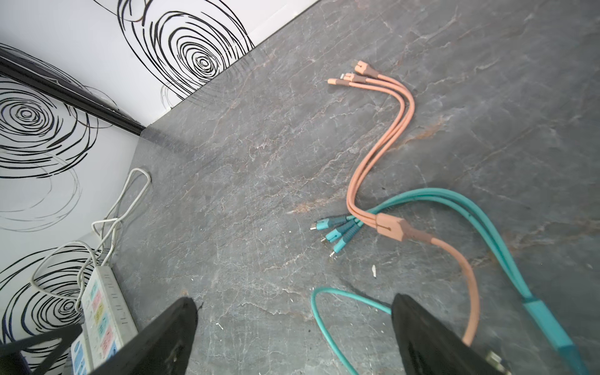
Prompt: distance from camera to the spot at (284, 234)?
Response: roughly 24.6 cm

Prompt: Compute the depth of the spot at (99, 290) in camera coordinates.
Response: roughly 45.3 cm

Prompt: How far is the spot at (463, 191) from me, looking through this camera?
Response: roughly 15.9 cm

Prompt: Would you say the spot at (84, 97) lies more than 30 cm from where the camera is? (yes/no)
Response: yes

